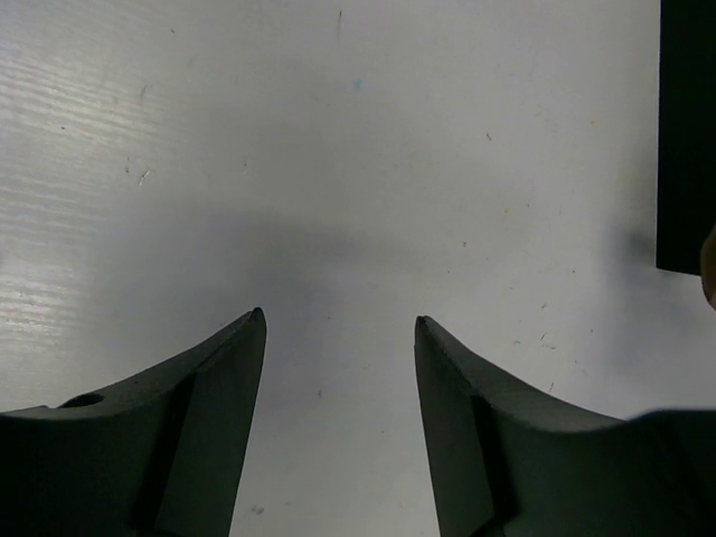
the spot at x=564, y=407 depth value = 3 in.
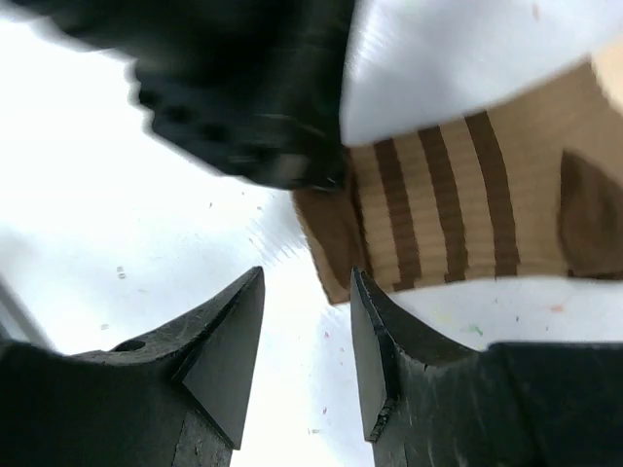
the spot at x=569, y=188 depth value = 7 in.
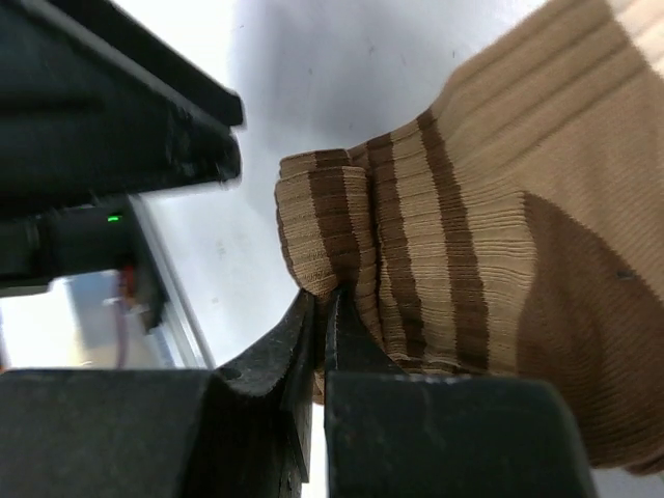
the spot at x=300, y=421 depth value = 3 in.
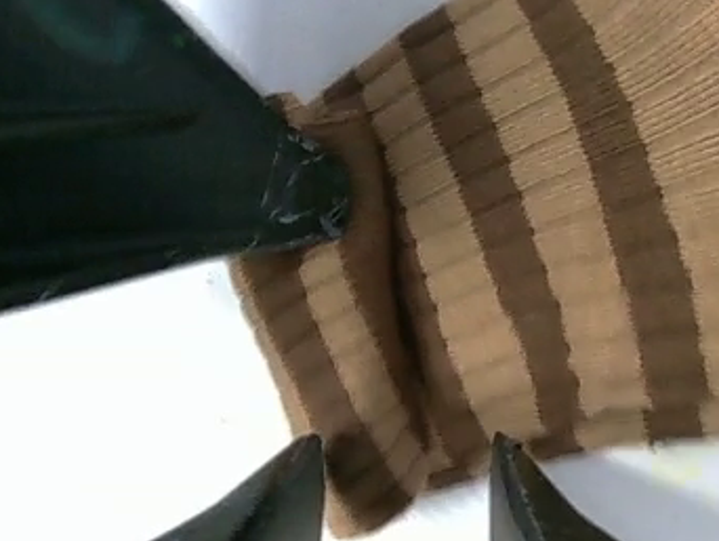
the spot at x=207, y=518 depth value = 4 in.
